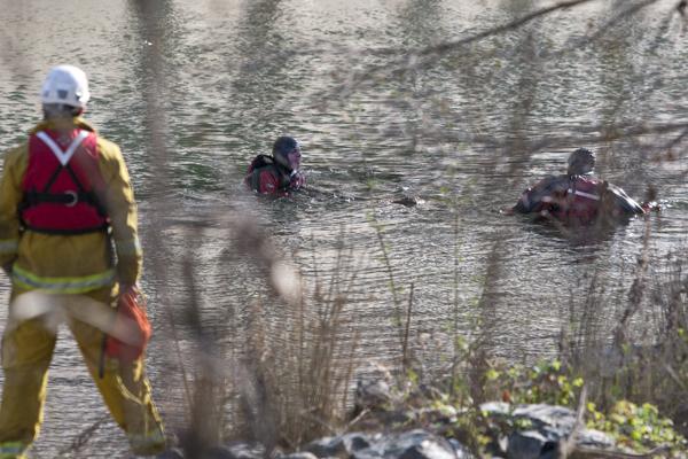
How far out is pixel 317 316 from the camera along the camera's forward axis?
45.3 feet

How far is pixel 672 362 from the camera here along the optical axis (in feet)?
45.7

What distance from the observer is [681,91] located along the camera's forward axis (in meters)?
16.6

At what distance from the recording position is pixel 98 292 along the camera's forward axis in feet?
42.5

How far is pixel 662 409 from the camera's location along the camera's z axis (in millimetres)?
13781

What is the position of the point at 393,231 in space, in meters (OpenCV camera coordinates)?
(0.49, 0.02, 27.50)

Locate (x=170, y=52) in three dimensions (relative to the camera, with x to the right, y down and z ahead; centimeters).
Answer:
(-242, -246, 3903)

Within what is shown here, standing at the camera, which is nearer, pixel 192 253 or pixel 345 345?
pixel 192 253

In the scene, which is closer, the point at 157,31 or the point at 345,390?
the point at 157,31

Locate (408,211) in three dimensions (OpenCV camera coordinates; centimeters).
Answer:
(67, -18, 2908)

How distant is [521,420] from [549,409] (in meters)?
0.45

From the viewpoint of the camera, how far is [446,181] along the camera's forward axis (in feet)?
75.0

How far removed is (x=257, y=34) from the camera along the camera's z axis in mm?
12969

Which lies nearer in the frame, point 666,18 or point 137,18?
point 137,18

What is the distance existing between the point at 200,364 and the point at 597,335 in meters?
5.88

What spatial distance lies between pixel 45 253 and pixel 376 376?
289cm

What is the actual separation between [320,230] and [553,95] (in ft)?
48.1

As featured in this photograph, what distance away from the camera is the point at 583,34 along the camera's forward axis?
12.0 meters

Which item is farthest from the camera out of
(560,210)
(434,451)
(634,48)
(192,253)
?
(560,210)

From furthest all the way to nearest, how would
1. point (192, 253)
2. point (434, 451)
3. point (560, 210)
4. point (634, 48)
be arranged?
point (560, 210) > point (634, 48) > point (434, 451) > point (192, 253)

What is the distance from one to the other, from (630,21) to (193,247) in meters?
5.42

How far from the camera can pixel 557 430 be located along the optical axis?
471 inches

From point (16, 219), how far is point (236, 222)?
5.36 m
